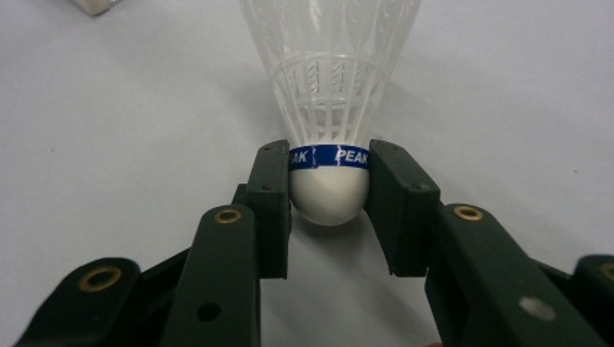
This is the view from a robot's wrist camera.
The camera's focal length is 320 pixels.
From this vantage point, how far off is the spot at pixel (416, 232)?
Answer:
0.08 m
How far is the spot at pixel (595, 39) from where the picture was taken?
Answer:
0.14 m
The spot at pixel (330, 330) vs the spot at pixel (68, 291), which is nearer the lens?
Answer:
The spot at pixel (68, 291)
